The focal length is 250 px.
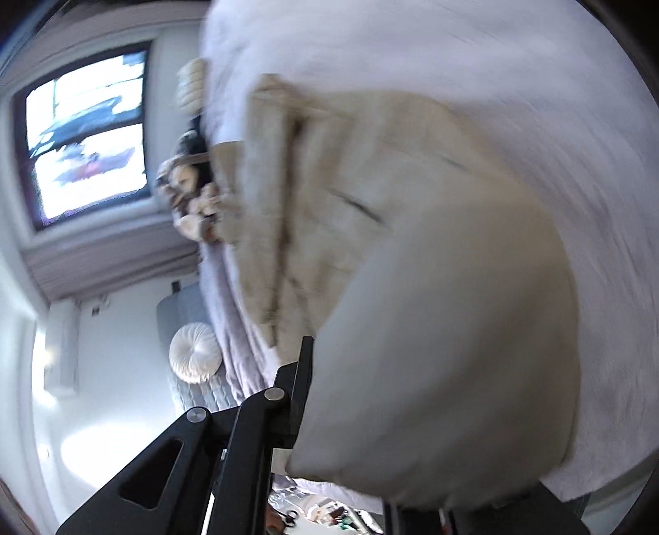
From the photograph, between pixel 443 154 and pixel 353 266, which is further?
pixel 353 266

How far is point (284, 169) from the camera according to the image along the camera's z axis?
0.247 m

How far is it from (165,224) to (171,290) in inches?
23.65

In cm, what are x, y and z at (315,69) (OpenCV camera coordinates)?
(-0.9, -24.4, 22.1)

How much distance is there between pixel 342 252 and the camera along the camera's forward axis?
0.714ft

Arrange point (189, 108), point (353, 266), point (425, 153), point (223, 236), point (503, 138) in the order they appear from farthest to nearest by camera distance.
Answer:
point (189, 108) → point (223, 236) → point (353, 266) → point (425, 153) → point (503, 138)

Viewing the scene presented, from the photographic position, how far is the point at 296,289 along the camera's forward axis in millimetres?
340

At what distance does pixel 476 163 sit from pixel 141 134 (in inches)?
89.85

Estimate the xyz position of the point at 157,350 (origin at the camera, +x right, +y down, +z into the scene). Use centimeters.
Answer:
(-129.2, 55.3, 162.8)

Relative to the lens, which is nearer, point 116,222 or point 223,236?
point 223,236

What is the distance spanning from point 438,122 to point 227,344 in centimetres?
118.9

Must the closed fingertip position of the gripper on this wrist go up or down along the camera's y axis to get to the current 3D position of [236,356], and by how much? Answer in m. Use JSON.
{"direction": "down", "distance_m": 0.268}

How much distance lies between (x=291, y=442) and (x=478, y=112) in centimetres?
18.1

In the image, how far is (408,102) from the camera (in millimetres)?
130

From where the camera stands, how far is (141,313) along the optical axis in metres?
1.769

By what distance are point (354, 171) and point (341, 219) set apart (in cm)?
4.4

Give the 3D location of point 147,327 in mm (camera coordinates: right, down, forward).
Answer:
(-1447, 392, 1719)

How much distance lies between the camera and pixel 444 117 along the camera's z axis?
115 millimetres

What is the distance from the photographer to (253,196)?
341mm

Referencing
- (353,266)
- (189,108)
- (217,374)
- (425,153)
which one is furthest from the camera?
(217,374)

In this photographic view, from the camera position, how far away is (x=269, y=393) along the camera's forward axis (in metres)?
0.082

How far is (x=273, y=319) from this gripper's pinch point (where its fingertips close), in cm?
34.9

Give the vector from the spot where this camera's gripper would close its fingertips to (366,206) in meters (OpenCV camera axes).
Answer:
(0.030, -0.089, 0.049)

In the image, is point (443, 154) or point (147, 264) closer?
point (443, 154)

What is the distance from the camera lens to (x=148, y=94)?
1.146 m

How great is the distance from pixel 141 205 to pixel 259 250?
6.633 ft

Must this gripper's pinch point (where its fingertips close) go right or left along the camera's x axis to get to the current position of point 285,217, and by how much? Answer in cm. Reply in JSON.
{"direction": "left", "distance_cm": 4.6}
